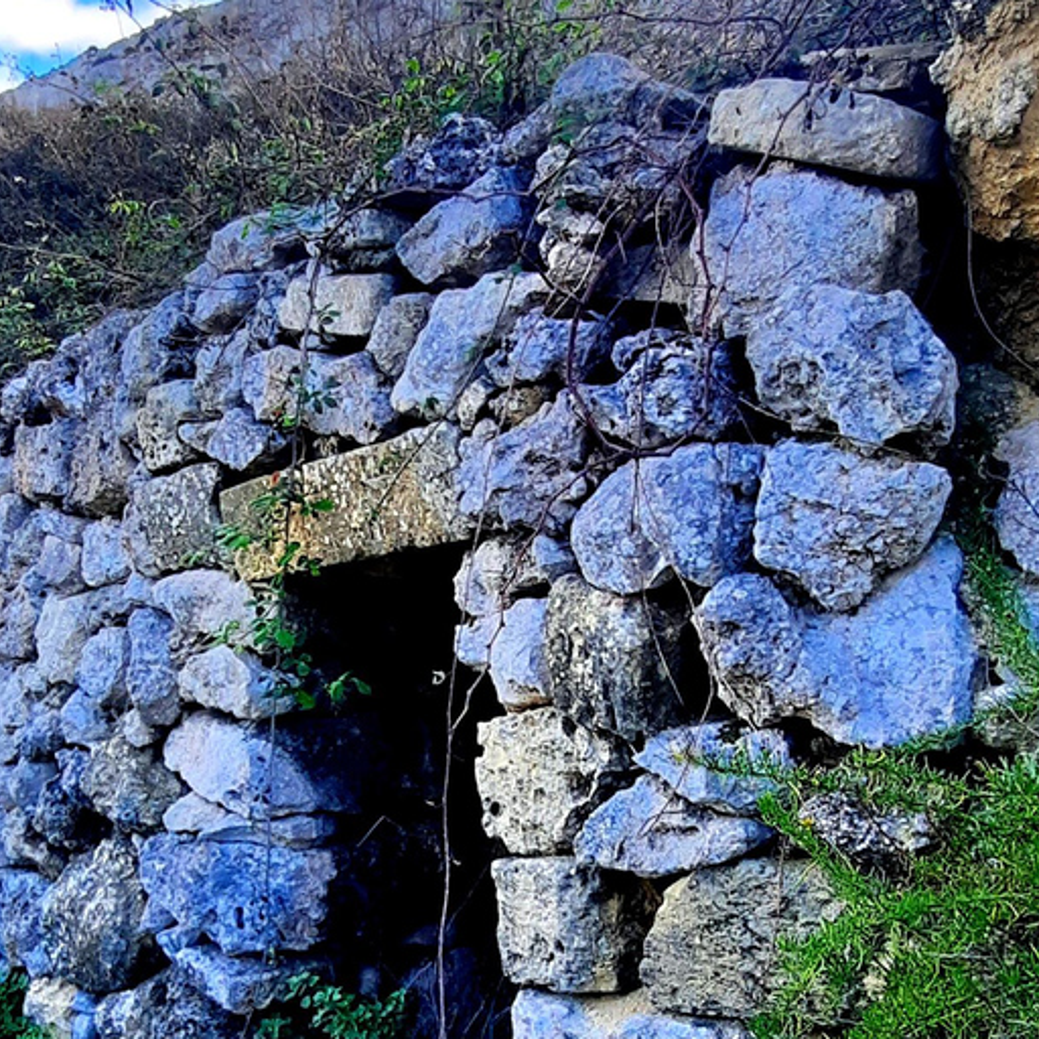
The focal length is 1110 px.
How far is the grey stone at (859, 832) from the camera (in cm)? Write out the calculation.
Edges: (799, 812), (934, 847)
Actual span: about 19.4 cm
Apparent span = sqrt((934 - 799)^2 + (847 - 812)^2) = 139 px
Depth = focal length * actual span / apparent span = 1110 * 19.4 / 139 = 154.9 cm
